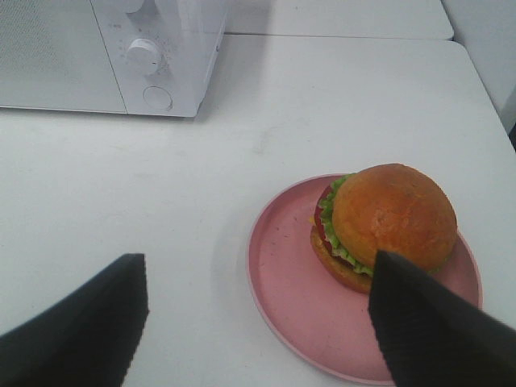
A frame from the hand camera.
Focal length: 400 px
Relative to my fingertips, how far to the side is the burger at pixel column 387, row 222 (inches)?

About 4.0 in to the right.

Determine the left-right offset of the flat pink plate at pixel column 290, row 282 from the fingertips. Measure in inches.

Close to 1.4 in to the right.

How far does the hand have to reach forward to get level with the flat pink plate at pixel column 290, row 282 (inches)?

8.6 in.

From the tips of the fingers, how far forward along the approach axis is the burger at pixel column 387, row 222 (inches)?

6.7 in from the fingertips.

